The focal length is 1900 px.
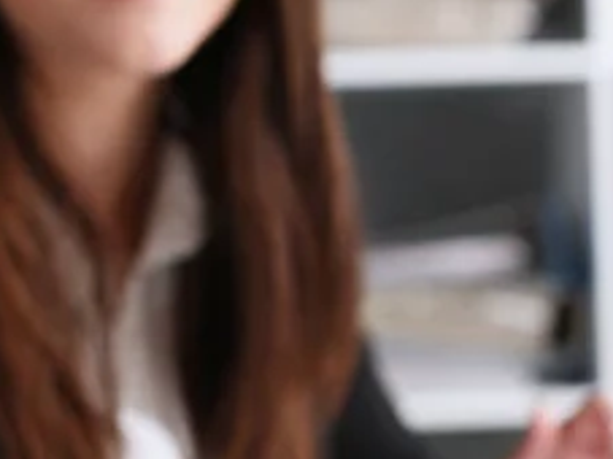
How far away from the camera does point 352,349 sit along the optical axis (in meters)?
1.50

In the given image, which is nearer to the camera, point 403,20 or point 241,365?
point 241,365

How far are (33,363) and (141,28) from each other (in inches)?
9.8

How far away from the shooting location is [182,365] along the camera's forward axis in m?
1.42

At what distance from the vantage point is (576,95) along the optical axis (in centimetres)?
182

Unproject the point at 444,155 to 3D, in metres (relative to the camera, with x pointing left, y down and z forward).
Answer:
(-0.15, -0.08, 2.07)

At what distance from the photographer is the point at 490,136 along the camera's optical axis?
6.79 ft

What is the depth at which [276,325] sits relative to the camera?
4.66ft

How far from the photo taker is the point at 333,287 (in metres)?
1.48

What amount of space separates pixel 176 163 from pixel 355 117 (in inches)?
24.2

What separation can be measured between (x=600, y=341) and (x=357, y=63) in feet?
1.12

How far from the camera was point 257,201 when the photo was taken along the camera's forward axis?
1.45m

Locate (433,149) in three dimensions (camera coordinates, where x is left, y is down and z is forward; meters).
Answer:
(-0.14, -0.09, 2.07)

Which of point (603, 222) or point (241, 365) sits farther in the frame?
point (603, 222)

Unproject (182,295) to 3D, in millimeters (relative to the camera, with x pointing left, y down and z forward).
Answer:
(94, 50, 1445)

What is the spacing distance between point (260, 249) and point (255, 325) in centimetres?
6

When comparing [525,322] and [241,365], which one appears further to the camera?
[525,322]

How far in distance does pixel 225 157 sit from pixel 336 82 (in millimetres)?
305

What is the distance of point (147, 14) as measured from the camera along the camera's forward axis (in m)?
1.33

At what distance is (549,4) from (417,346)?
38 cm

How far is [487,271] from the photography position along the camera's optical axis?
1819 millimetres
